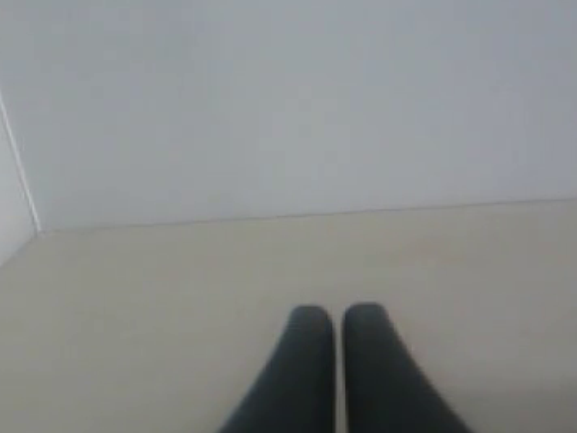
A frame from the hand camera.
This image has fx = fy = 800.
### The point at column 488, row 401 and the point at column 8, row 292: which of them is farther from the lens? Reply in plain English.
Of the point at column 488, row 401 and the point at column 8, row 292, the one sitting further away is the point at column 8, row 292.

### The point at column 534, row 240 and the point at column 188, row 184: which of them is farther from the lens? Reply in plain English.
Of the point at column 534, row 240 and the point at column 188, row 184, the one sitting further away is the point at column 188, row 184.

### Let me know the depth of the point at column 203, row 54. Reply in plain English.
The distance between the lens and the point at column 203, row 54 is 654 mm.

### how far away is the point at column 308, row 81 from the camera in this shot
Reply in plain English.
The camera is separated from the point at column 308, row 81 by 651 mm.

